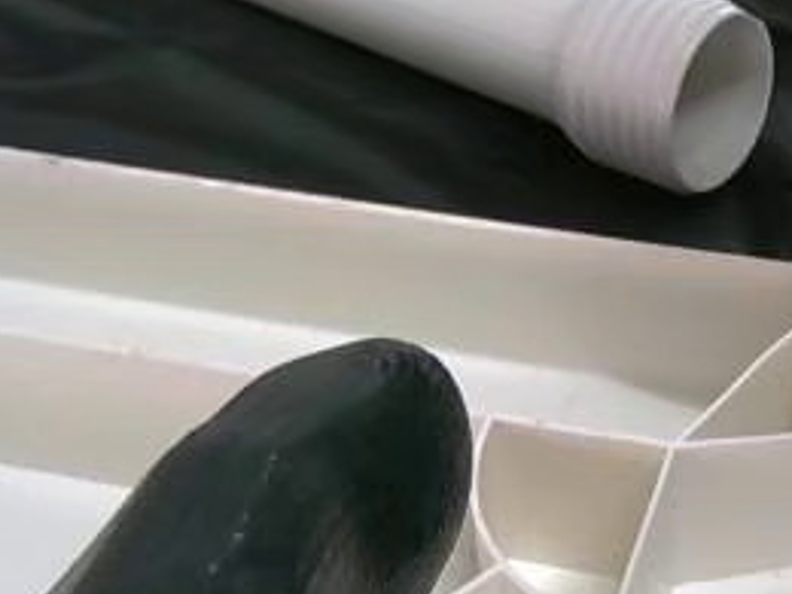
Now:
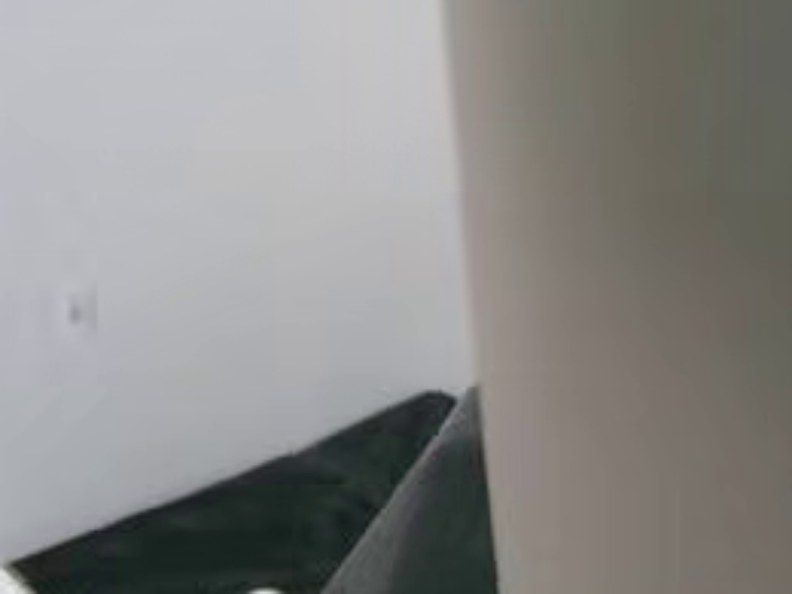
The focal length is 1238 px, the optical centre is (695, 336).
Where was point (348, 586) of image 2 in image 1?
on the gripper
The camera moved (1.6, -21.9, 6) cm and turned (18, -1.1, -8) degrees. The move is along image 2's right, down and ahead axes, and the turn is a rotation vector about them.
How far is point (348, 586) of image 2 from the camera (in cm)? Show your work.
In image 1: it moves with the camera, so can't triangulate
Depth ≈ 7.0 cm
